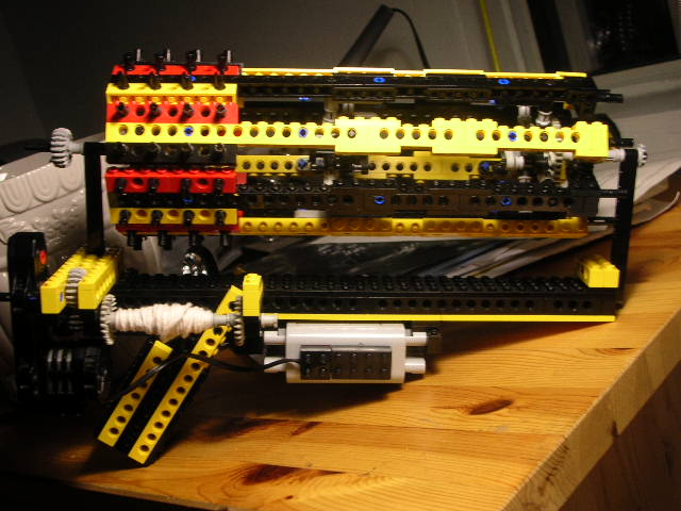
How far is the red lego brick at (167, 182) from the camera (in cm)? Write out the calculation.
Edge pixels: (105, 180), (246, 180)
True span ≈ 7.0 cm
Span in the image = 246 − 105 = 141 px
Focal length ≈ 1000 px
Distance from the camera = focal length × true span ÷ span in the image = 1000 × 7.0 ÷ 141 = 49.6 cm
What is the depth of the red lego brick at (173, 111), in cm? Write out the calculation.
Edge pixels: (107, 111), (238, 113)
True span ≈ 6.5 cm
Span in the image = √((238 − 107)² + (113 − 111)²) = 131 px
Distance from the camera = focal length × true span ÷ span in the image = 1000 × 6.5 ÷ 131 = 49.6 cm
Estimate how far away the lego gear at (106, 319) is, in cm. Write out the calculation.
Edge pixels: (110, 294), (106, 344)
True span ≈ 2.5 cm
Span in the image = √((110 − 106)² + (344 − 294)²) = 50 px
Distance from the camera = focal length × true span ÷ span in the image = 1000 × 2.5 ÷ 50 = 50.0 cm
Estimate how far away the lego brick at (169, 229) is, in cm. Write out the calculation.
Edge pixels: (117, 229), (238, 229)
True span ≈ 6.3 cm
Span in the image = 238 − 117 = 121 px
Distance from the camera = focal length × true span ÷ span in the image = 1000 × 6.3 ÷ 121 = 52.1 cm
